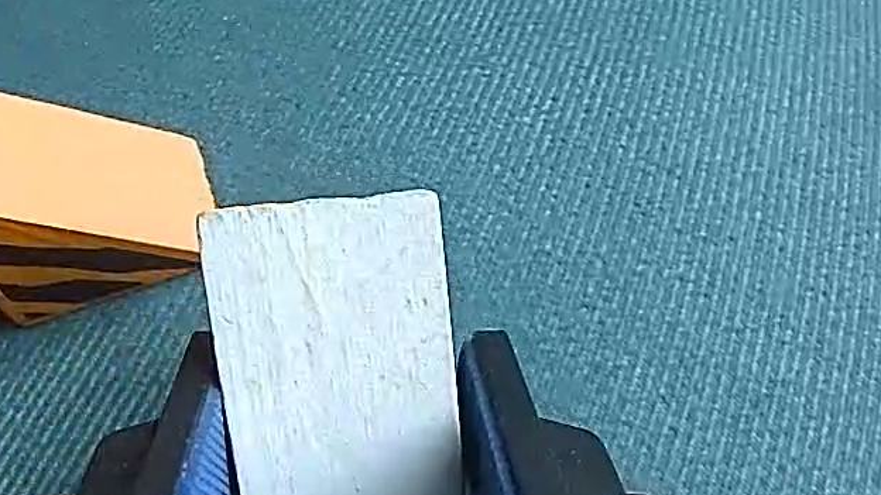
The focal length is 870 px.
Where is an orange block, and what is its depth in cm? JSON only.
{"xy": [58, 206], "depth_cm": 13.4}
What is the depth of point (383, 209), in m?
0.101
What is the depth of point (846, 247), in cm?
13.2
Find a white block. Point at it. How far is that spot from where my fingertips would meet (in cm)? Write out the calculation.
Where the fingertips would meet: at (365, 371), depth ≈ 12.9 cm
White block: at (333, 339), depth ≈ 10.2 cm
Ahead = object depth - fingertip depth = 10.2 - 12.9 = -2.7 cm
Right of the fingertips ≈ -0.4 cm
Down from the fingertips ≈ -1.2 cm
Total distance = sqrt(ahead^2 + right^2 + down^2) = sqrt((-2.7)^2 + (-0.4)^2 + (-1.2)^2) = 3.0 cm
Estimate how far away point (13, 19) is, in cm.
20.7
